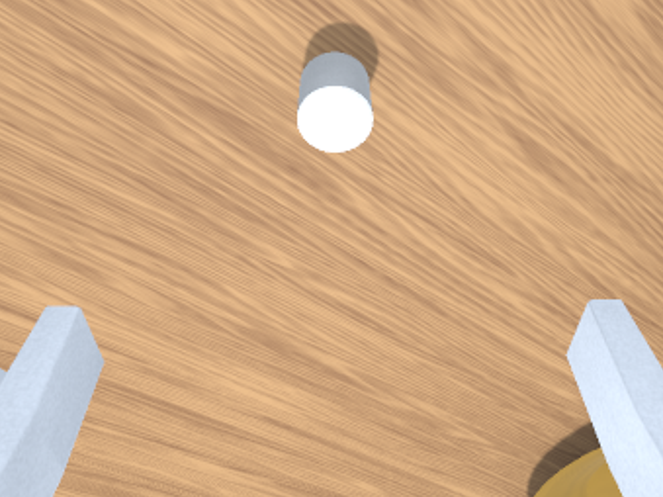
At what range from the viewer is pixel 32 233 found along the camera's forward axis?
0.263 meters

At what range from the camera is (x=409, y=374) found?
338mm

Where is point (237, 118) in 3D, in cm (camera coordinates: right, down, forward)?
(-3.6, -5.1, 22.2)

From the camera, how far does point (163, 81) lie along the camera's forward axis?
21.2 cm

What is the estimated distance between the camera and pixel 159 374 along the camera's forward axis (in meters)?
0.336

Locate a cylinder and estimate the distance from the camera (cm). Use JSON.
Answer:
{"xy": [335, 102], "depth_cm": 18.6}

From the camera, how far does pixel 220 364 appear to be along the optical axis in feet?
1.083

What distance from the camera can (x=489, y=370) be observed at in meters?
0.336

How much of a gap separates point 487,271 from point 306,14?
0.153m

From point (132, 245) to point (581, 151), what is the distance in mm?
203

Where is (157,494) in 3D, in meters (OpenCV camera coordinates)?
(-0.125, 0.176, 0.434)

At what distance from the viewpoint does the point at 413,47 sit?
0.663ft

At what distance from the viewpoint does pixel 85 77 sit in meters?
0.211
